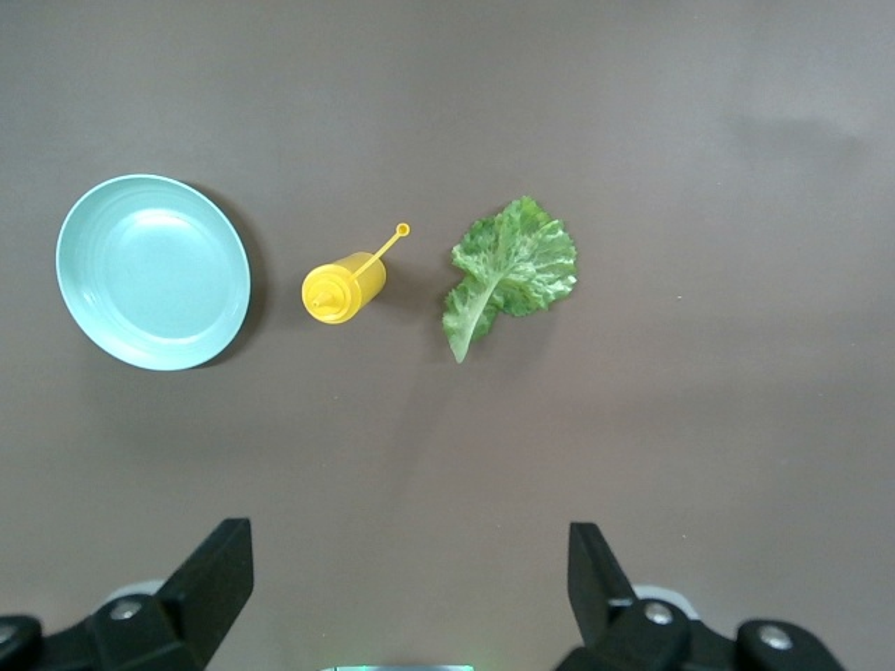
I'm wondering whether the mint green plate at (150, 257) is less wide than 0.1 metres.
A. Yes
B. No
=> B
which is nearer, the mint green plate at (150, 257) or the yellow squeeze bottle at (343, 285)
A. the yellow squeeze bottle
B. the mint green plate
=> A
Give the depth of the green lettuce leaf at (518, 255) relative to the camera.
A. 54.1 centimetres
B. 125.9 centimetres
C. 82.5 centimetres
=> A
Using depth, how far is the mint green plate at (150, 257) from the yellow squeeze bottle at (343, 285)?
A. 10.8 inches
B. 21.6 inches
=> A
